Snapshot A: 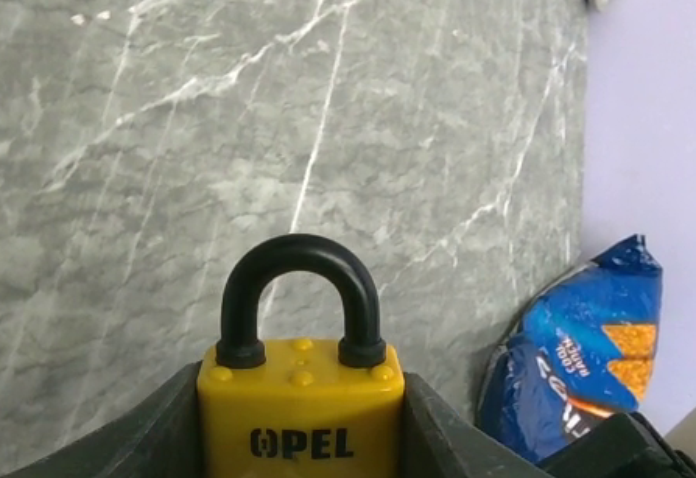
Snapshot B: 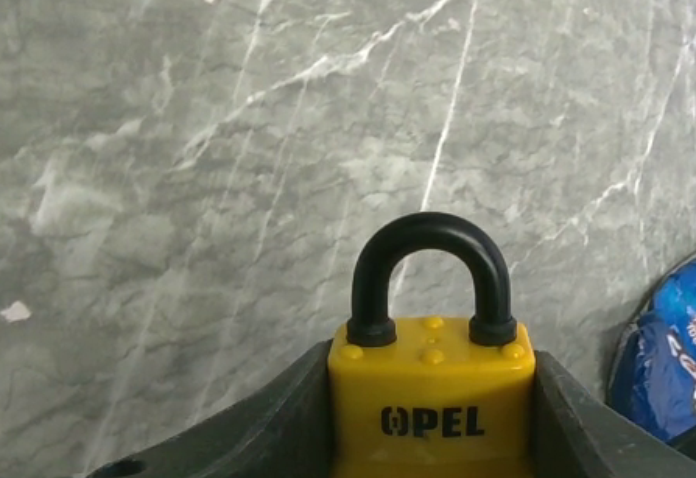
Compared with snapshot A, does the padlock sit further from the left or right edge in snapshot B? left
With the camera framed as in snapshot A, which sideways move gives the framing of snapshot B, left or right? left
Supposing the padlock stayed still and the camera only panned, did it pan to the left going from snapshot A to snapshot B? yes
